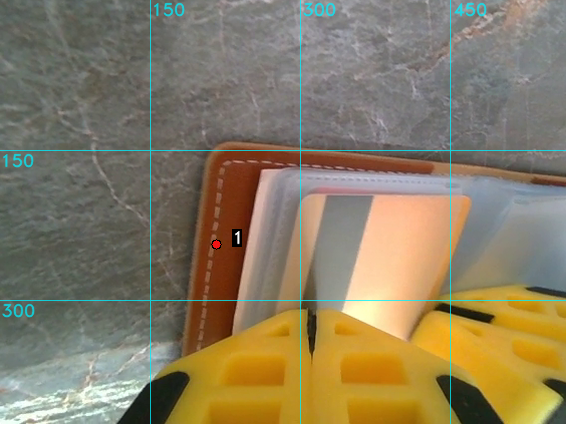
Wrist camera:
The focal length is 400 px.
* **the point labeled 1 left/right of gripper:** left
